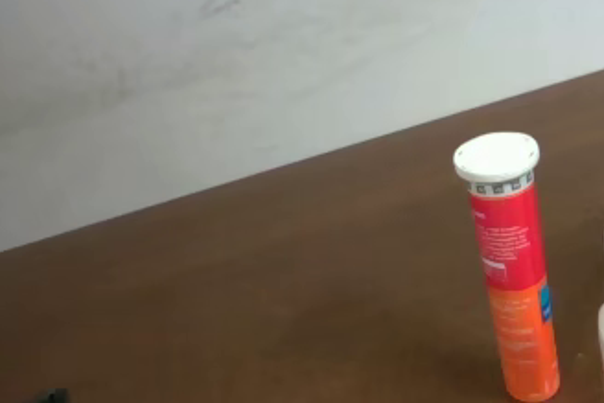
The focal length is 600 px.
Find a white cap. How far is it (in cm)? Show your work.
Location: (496, 157)
Endpoints: (453, 158), (538, 158)
Apparent size = 538 - 453 = 85 px
Actual size ≈ 3.4 cm
Distance from the camera = focal length · actual size / apparent size = 600 · 3.4 / 85 = 24.0 cm
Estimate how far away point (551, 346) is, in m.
0.292
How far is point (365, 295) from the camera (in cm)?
41.3
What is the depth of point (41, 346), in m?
0.459
